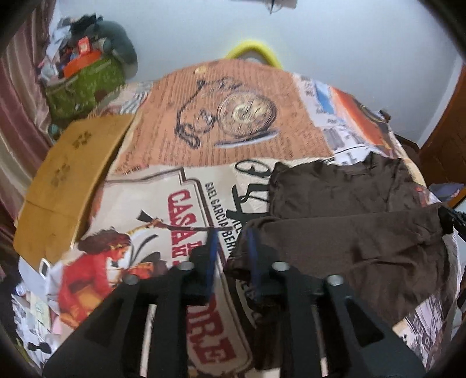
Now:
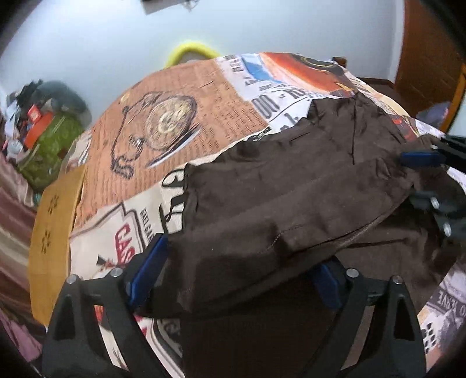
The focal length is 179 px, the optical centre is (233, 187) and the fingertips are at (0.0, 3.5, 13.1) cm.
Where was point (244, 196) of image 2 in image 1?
[322, 205]
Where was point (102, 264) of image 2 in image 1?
[146, 221]
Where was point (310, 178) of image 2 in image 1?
[362, 207]
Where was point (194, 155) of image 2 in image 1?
[271, 155]
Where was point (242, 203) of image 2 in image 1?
[321, 209]
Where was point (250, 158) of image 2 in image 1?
[325, 178]
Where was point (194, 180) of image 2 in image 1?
[284, 178]
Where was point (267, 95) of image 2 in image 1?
[337, 130]
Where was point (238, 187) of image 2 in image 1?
[317, 197]
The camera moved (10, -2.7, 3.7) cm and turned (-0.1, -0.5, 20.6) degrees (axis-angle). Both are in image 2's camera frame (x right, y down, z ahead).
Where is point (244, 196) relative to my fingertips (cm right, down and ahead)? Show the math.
Match in image 1: (322, 205)
Lens distortion: too large to triangulate
Depth ≈ 15.8 cm
Right of the camera = (x − centre x) × depth / focal length = (244 − 233) × 15.8 / 179 = 1.0 cm
Down from the camera = (y − centre y) × depth / focal length = (196 − 187) × 15.8 / 179 = 0.8 cm
From the fingertips = (right, down, depth) − fingertips = (1.0, 0.8, 15.8) − (0.0, 3.5, 13.1) = (1.0, -2.7, 2.7) cm
If I closed now, would that point be between the fingertips? no
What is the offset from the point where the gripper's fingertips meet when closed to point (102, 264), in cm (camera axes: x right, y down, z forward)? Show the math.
Match in image 1: (146, 221)
Lens distortion: too large to triangulate
Depth ≈ 19.9 cm
Right of the camera ≈ -20.0 cm
Down from the camera ≈ 11.7 cm
From the fingertips = (right, down, depth) − fingertips = (-20.0, 11.7, 19.9) − (0.0, 3.5, 13.1) = (-20.0, 8.2, 6.8) cm
If I closed now, would that point be between the fingertips? no
